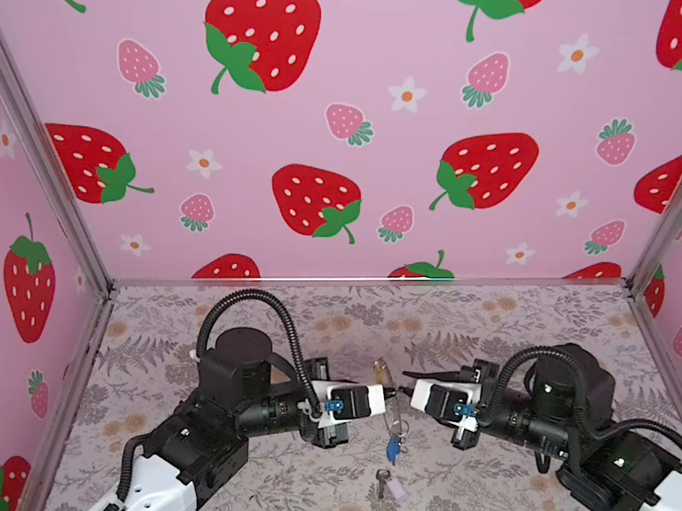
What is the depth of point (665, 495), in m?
0.504
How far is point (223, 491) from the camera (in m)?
0.937
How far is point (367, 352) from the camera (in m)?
1.124
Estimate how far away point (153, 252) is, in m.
1.218
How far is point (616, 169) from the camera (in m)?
1.069
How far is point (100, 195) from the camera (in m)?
1.110
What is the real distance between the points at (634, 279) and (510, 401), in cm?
83.5
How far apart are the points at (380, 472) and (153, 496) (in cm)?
52.3
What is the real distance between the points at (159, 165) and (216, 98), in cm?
18.8
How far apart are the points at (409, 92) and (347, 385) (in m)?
0.610
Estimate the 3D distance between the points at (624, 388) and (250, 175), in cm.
82.3
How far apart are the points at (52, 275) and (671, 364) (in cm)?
125.8
